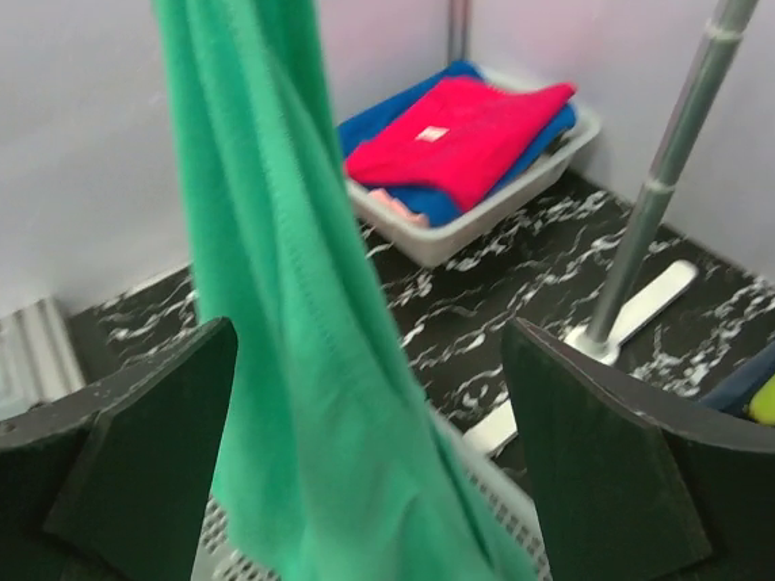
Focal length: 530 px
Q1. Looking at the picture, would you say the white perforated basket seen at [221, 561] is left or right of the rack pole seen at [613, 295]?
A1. left

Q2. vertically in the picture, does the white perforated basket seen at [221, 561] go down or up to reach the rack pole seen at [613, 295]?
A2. up

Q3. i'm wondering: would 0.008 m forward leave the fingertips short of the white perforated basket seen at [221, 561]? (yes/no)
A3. yes

